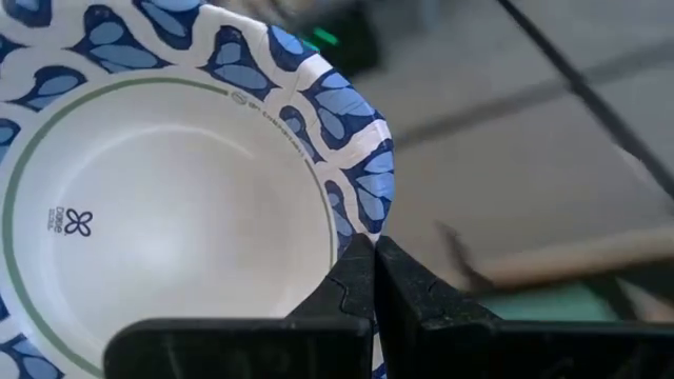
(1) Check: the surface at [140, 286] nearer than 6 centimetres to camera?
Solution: No.
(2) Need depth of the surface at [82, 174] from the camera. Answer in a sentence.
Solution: The depth of the surface at [82, 174] is 14.0 centimetres.
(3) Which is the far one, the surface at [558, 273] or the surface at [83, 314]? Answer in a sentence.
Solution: Given the surface at [558, 273] and the surface at [83, 314], the farther one from the lens is the surface at [558, 273].
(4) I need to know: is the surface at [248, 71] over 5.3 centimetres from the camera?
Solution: Yes.
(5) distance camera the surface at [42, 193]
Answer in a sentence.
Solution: In camera coordinates, the surface at [42, 193] has a depth of 13.6 centimetres.
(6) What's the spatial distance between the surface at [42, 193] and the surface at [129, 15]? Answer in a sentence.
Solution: A string stretched from the surface at [42, 193] to the surface at [129, 15] would measure 8.0 centimetres.
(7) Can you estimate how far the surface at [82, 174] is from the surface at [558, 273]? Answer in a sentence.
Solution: The Euclidean distance from the surface at [558, 273] to the surface at [82, 174] measures 39.4 centimetres.
